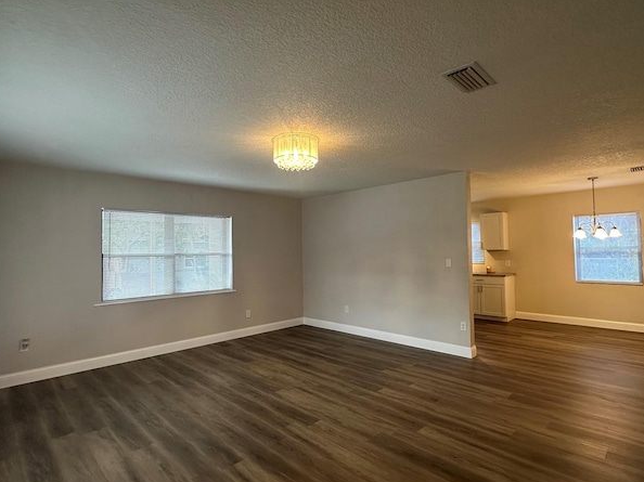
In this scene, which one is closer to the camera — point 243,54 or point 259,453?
point 243,54

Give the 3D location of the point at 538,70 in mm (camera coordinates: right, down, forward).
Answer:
(1264, -995, 1980)

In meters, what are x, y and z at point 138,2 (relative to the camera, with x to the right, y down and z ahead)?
(-0.77, -1.00, 1.42)

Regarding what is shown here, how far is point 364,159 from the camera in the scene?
3.93m

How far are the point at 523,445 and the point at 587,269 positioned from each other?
500cm

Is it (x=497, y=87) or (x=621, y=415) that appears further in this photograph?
(x=621, y=415)

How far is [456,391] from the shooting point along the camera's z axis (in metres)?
3.43

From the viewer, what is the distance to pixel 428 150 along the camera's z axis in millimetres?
3574

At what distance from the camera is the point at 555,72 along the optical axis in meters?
1.99

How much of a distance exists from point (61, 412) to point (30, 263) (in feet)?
5.97

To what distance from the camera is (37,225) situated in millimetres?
3991

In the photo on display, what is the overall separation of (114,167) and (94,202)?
2.03 feet

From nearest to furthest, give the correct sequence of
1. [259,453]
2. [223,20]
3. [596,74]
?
1. [223,20]
2. [596,74]
3. [259,453]

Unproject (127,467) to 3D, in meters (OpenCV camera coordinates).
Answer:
(-1.31, 1.52, 2.31)

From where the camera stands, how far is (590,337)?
535 centimetres

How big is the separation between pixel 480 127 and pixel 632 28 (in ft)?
4.25

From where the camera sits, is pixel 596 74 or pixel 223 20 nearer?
pixel 223 20

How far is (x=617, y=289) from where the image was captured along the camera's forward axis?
19.0 ft

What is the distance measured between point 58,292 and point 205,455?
3.01 meters

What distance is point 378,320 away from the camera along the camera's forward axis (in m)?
5.57

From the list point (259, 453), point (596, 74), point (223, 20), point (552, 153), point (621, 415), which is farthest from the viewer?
point (552, 153)

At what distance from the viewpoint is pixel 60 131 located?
2.91 metres

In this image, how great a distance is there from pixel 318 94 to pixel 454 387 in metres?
3.12
